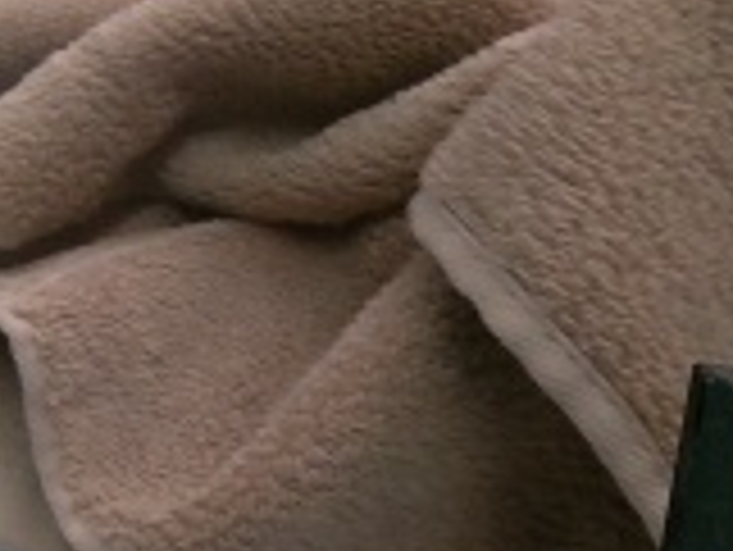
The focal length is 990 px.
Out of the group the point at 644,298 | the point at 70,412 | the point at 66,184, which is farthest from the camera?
the point at 66,184

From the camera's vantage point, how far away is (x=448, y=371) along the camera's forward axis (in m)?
0.159

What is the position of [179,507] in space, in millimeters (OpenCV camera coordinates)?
(-31, 38, 159)

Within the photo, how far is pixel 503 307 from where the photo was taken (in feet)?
0.478

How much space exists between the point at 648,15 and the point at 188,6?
3.49 inches

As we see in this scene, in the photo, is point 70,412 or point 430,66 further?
point 430,66

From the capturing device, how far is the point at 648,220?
15.0 cm

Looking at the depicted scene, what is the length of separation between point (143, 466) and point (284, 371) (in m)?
0.035

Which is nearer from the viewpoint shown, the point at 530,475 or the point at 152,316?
the point at 530,475

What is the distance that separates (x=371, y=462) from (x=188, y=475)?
0.036 meters

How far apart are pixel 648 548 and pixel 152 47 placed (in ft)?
0.426

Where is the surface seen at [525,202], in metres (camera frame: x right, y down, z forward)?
(0.022, -0.010, 0.149)

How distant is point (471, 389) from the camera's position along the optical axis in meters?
0.160

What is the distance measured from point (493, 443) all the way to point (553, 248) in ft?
0.116

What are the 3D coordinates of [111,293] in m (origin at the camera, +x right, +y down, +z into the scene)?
(-0.050, 0.003, 0.188)

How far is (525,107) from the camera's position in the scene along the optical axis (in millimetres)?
153

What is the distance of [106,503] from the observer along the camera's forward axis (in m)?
0.164

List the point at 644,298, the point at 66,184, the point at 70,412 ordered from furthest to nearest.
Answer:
the point at 66,184 → the point at 70,412 → the point at 644,298

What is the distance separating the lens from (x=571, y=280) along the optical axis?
14.7 centimetres

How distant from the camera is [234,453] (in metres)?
0.177

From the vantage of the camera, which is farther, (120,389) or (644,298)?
(120,389)

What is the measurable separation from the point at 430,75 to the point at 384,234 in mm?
33

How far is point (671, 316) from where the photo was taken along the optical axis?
0.149 metres
